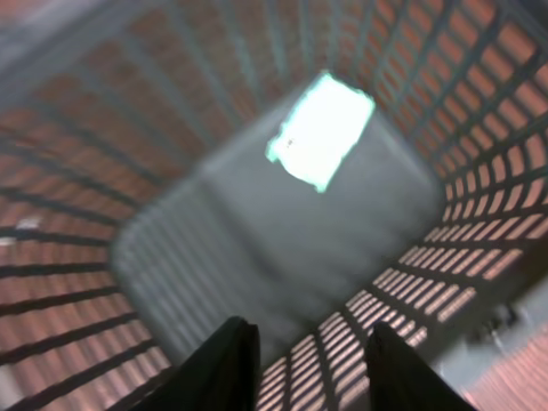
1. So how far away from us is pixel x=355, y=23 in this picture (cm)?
33.5
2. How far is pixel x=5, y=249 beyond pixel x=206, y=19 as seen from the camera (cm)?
4.5
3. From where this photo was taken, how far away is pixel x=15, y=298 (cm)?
31.0
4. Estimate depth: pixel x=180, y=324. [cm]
42.3
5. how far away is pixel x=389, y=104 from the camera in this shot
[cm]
39.4
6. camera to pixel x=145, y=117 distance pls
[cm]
31.8
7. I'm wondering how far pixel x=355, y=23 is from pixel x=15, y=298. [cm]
36.9
